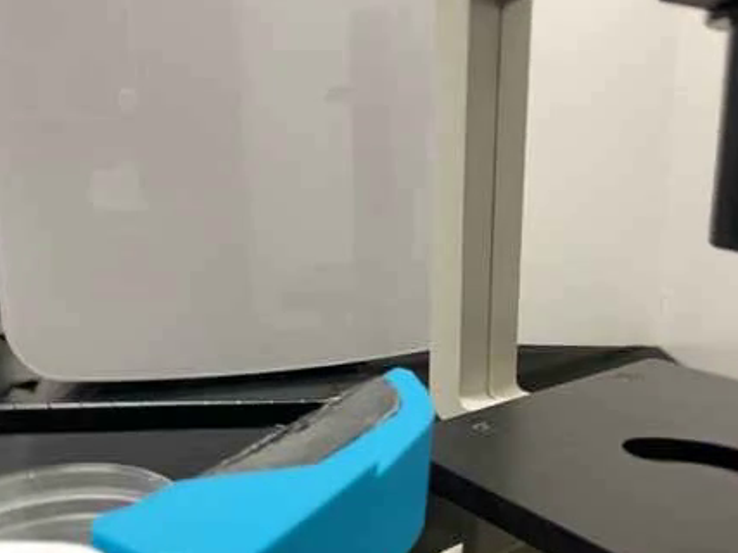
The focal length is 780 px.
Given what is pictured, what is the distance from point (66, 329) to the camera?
422 millimetres

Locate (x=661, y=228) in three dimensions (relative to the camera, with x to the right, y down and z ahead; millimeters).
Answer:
(368, -60, 1002)

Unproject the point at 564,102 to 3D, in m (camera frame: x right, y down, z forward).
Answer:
(0.241, -0.214, 0.981)

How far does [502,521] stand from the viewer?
251mm

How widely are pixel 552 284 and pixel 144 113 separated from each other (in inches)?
28.09

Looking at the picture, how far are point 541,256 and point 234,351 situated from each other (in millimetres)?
644

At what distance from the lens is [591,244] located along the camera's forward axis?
101.1cm

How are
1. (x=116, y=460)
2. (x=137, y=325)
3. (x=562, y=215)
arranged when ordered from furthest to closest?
(x=562, y=215) > (x=137, y=325) > (x=116, y=460)

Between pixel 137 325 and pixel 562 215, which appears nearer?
pixel 137 325

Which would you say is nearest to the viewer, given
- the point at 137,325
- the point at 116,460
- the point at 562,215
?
the point at 116,460

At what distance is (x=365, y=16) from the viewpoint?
17.09 inches

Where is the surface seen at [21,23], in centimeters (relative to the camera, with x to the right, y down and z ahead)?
(-17.2, -12.5, 38.6)

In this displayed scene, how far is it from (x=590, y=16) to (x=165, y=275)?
0.72 meters

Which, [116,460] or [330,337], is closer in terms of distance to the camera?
[116,460]

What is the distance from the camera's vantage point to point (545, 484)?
0.858ft

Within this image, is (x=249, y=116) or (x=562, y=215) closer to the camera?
(x=249, y=116)

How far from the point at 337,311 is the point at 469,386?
11.1 cm

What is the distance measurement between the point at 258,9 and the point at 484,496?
0.28m

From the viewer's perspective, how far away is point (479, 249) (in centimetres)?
37.3

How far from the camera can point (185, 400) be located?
0.43 meters

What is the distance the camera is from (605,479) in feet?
0.87

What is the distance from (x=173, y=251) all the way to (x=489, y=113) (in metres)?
0.19

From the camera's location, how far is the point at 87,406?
425 millimetres
